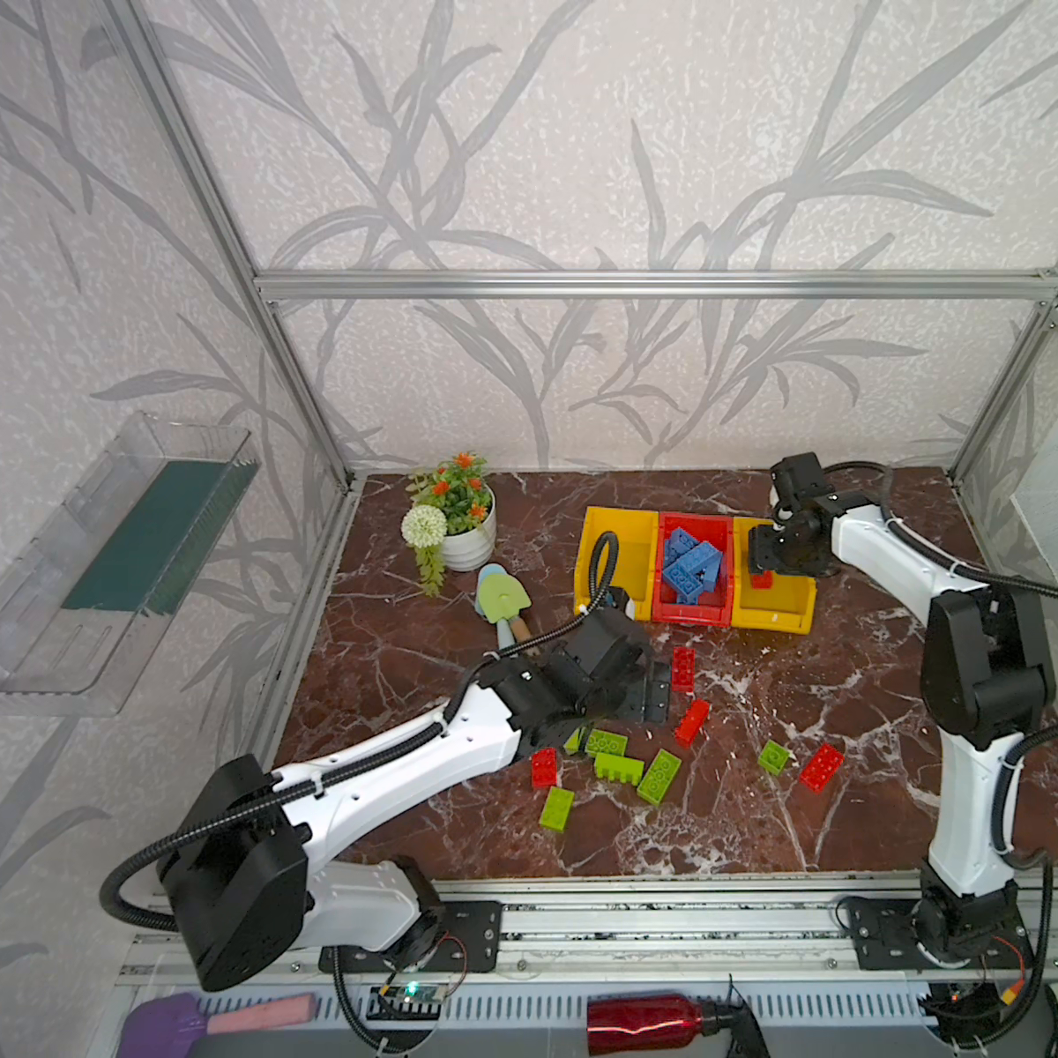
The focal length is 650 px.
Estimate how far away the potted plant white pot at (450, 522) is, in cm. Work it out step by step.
Edge pixels: (404, 539), (495, 506)
True size ~ 14.9 cm
Size in the image = sqrt((495 - 404)**2 + (539 - 506)**2) = 97 px
Distance from the camera = focal length * true size / size in the image = 650 * 14.9 / 97 = 99.8 cm
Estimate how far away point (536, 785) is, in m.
0.847
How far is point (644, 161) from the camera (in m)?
0.853
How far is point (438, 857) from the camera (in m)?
0.810
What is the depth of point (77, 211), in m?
0.678
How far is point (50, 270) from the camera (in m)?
0.646
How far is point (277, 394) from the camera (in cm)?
105.8
